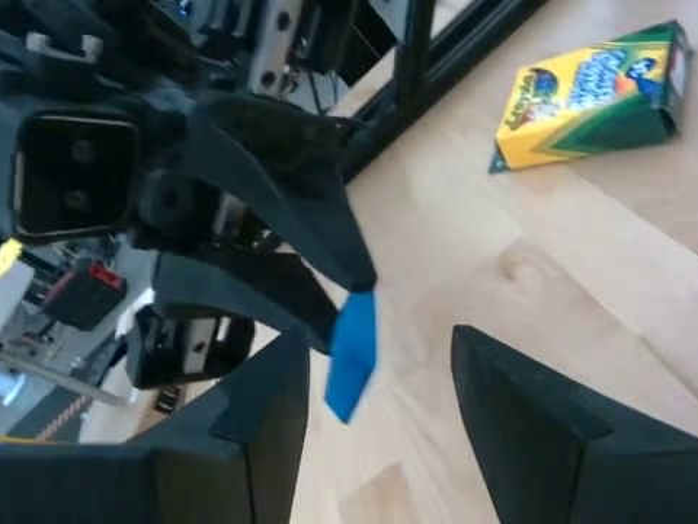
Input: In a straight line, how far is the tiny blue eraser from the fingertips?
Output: 1.4 centimeters
